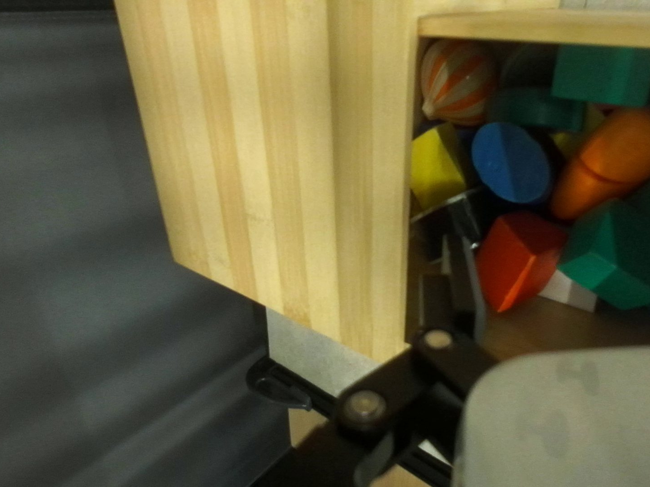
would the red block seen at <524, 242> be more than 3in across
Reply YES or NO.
NO
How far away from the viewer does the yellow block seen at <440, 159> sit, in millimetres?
around 269mm
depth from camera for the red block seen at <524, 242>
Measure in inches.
around 9.3in
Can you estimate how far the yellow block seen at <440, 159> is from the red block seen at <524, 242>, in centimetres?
around 6.8cm
